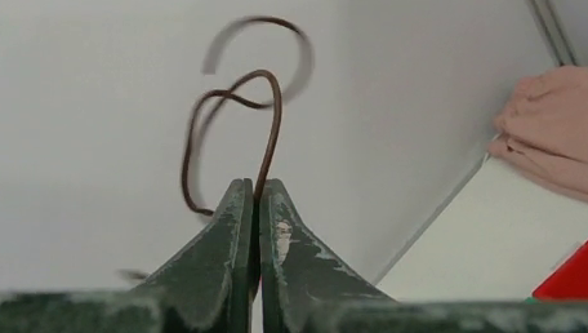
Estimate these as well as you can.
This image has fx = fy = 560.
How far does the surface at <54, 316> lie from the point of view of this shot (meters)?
0.033

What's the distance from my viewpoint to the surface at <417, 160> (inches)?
37.2

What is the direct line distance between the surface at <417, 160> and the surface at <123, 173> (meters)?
0.486

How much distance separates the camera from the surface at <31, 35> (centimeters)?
63.4

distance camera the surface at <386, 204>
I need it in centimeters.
92.6

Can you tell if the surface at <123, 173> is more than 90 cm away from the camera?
No

